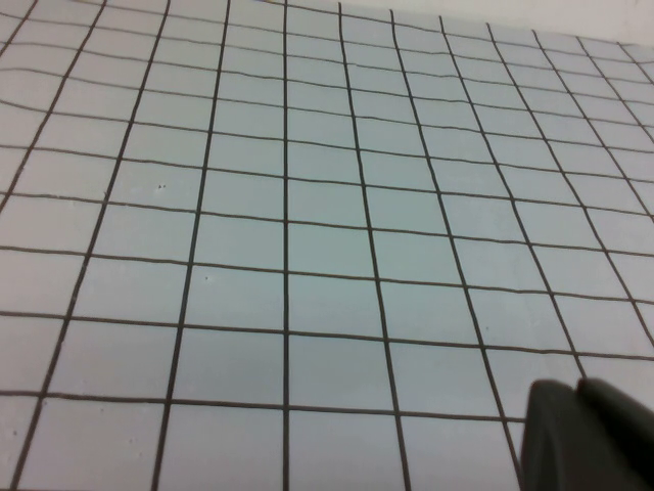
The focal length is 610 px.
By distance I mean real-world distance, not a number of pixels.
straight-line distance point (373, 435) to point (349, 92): 34.6 cm.
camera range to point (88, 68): 50.8 cm.
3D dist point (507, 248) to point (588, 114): 26.9 cm.
